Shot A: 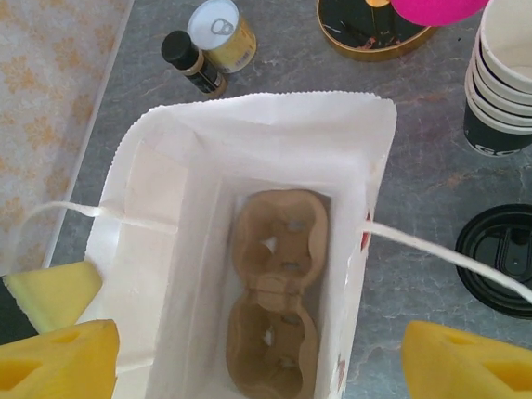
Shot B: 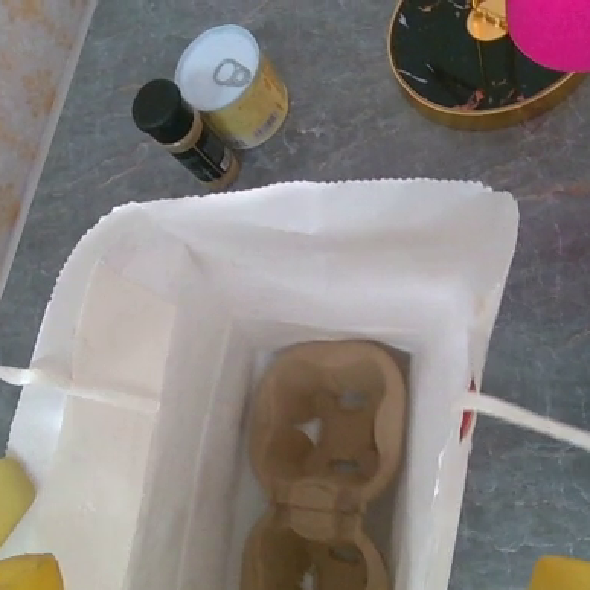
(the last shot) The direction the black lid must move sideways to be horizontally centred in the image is right.
